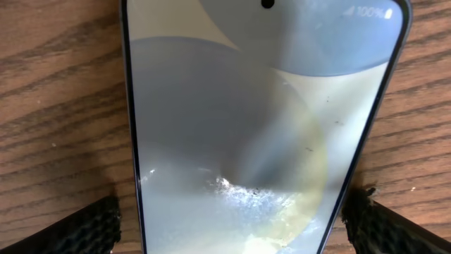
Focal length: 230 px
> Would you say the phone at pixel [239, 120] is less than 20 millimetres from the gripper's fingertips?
No.
